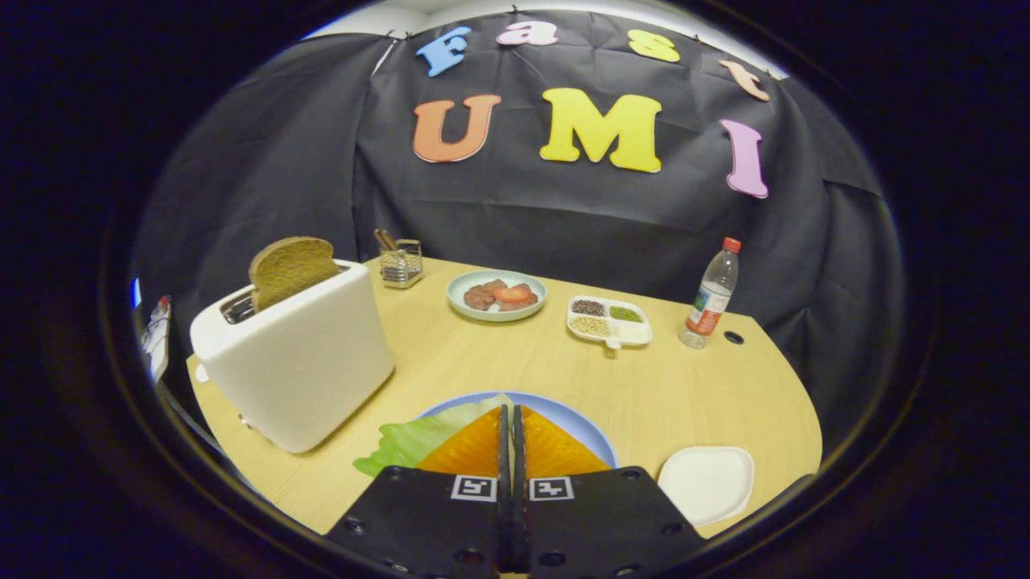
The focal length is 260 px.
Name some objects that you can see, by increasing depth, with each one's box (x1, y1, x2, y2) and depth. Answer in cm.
blue plate: [418, 391, 618, 469], 23.3 cm
plastic bottle: [678, 237, 741, 349], 34.3 cm
white divided tray: [566, 295, 653, 349], 42.5 cm
brown meat piece: [464, 279, 507, 310], 50.8 cm
tomato slice: [492, 288, 530, 303], 50.8 cm
yellow letter m: [540, 88, 661, 173], 52.3 cm

